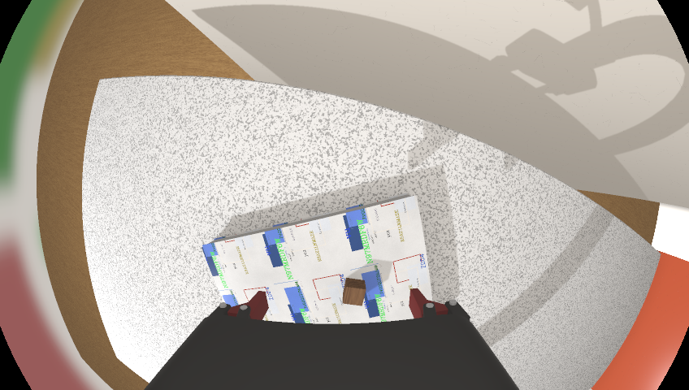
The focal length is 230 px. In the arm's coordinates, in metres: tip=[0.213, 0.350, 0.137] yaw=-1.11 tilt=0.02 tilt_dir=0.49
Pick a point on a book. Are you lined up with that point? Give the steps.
Book: pixel (325, 262)
Going straight down, the gripper lands at: (340, 266)
Offset right in the image ≈ -0.013 m
Offset up in the image ≈ 0.005 m
Image right, in the arm's axes = (cos(yaw), sin(yaw)) = (cos(-1.11), sin(-1.11)) = (0.445, -0.896)
Image up, in the arm's axes = (-sin(yaw), cos(yaw)) = (0.896, 0.445)
Move = offset right × image right + offset up × image up = -0.013 × (0.445, -0.896) + 0.005 × (0.896, 0.445) = (-0.001, 0.014) m
Goal = tip + move = (0.213, 0.350) + (-0.001, 0.014) = (0.212, 0.364) m
Length of the move = √((-0.001)² + 0.014²) = 0.014 m
Lined up (within 0.02 m)? 0.014 < 0.02, so yes
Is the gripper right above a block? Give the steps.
Block: pixel (353, 292)
Going straight down, the gripper lands at: (340, 266)
Offset right in the image ≈ 0.013 m
Offset up in the image ≈ -0.017 m
Image right, in the arm's axes = (cos(yaw), sin(yaw)) = (cos(-1.11), sin(-1.11)) = (0.445, -0.896)
Image up, in the arm's axes = (-sin(yaw), cos(yaw)) = (0.896, 0.445)
Move = offset right × image right + offset up × image up = 0.013 × (0.445, -0.896) + (-0.017) × (0.896, 0.445) = (-0.009, -0.019) m
Goal = tip + move = (0.213, 0.350) + (-0.009, -0.019) = (0.204, 0.331) m
Length of the move = √((-0.009)² + (-0.019)²) = 0.021 m
Lined up (within 0.02 m)? 0.021 ≥ 0.02, so no
